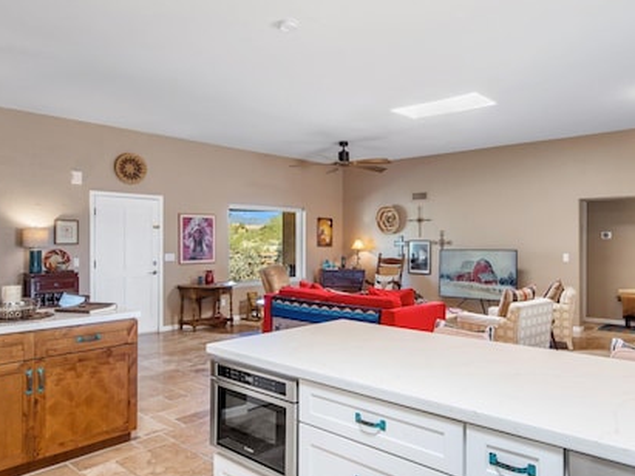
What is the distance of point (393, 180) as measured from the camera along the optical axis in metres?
9.47

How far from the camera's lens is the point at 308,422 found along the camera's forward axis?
6.14 ft

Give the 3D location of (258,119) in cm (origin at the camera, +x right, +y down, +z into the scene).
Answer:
(-72, -150, 650)

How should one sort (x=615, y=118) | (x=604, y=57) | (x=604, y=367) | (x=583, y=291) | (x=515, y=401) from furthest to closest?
(x=583, y=291) → (x=615, y=118) → (x=604, y=57) → (x=604, y=367) → (x=515, y=401)

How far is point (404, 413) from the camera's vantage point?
155 centimetres

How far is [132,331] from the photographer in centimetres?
345

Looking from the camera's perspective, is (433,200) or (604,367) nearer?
(604,367)

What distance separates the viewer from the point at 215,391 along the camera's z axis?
7.62ft

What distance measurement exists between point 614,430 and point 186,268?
24.2 feet

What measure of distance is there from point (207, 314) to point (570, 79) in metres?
6.20

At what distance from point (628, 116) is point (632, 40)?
253cm

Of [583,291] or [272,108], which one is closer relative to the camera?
[272,108]

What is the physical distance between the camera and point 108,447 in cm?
339

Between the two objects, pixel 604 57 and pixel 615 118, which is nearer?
pixel 604 57

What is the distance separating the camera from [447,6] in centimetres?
328

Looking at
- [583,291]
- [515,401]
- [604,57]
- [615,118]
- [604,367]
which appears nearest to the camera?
[515,401]

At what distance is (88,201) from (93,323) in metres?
4.17

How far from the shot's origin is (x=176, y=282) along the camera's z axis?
7880 mm

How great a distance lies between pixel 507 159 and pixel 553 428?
289 inches

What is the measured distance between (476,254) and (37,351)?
6.61 meters

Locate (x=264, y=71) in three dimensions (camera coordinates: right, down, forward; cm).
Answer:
(-46, -152, 468)

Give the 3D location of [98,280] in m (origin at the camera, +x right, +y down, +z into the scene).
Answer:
(-2.94, 0.59, 7.08)

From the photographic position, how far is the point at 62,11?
144 inches
